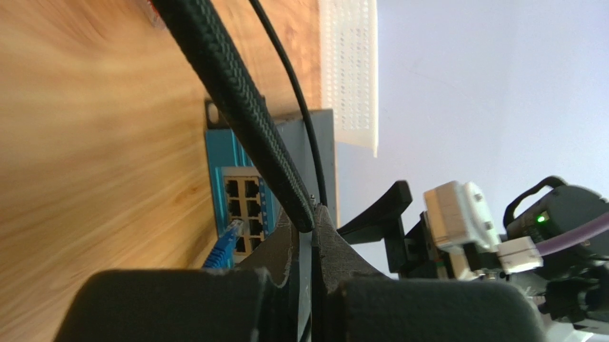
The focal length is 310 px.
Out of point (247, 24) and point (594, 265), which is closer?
point (594, 265)

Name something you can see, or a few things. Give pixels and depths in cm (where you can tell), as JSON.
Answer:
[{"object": "blue plug", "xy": [225, 246], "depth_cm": 19.6}, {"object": "thick black braided cable", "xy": [236, 78]}]

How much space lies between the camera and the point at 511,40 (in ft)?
2.250

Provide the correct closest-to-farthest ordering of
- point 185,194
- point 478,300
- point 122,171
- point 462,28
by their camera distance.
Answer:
1. point 478,300
2. point 122,171
3. point 185,194
4. point 462,28

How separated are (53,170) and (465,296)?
5.29 inches

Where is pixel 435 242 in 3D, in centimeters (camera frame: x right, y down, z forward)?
(8.2, 4.4, 19.8)

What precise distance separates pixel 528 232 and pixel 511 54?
634 millimetres

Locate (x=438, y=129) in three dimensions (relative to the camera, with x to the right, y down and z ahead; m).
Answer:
(0.327, -0.112, 0.773)

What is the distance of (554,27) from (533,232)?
0.673 meters

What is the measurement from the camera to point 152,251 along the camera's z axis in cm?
15.8

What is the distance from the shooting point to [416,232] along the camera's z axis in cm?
28.8

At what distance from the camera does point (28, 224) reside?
102 mm

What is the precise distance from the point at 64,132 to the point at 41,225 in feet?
0.112

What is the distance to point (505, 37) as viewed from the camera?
0.688 meters

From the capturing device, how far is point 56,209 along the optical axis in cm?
11.1

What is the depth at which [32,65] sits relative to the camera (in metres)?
0.104

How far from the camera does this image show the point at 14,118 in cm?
9.9

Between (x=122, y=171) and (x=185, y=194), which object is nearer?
(x=122, y=171)
